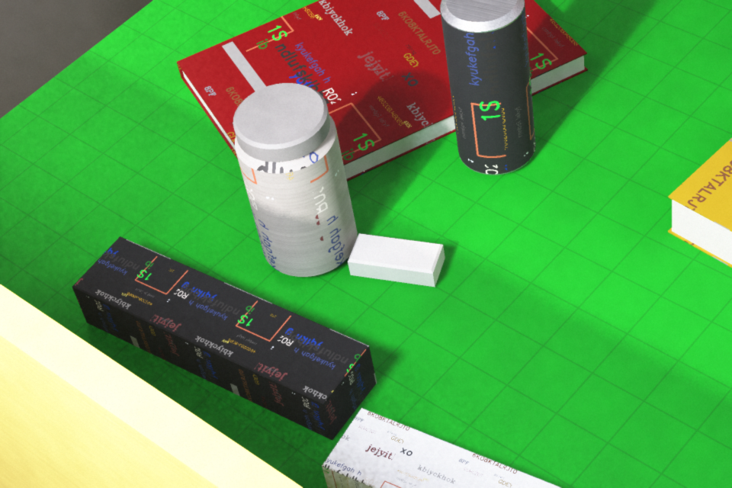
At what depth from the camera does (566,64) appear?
3.666 ft

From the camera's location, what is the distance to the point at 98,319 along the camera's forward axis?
1.015 metres

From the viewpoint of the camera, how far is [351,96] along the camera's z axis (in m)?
1.120

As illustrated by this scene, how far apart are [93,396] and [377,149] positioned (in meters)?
0.444

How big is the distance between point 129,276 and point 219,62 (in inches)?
9.03

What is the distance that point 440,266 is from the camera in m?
1.015

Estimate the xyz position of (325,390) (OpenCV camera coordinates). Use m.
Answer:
(-0.024, 0.085, 0.918)

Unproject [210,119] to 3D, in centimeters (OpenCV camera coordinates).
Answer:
(-11.3, -9.1, 114.7)

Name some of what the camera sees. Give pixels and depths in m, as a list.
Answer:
- box (227,336): 0.956 m
- jar (295,179): 0.959 m

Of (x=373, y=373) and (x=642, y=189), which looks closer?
(x=373, y=373)

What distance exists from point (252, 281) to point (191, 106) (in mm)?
186

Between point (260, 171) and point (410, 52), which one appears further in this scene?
point (410, 52)

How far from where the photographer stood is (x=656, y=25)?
45.36 inches

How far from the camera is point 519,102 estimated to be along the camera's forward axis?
102.6 centimetres

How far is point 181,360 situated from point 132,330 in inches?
1.52

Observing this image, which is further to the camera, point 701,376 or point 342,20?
point 342,20

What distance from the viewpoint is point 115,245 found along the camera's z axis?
1.021 m

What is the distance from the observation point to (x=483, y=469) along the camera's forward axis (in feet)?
2.848
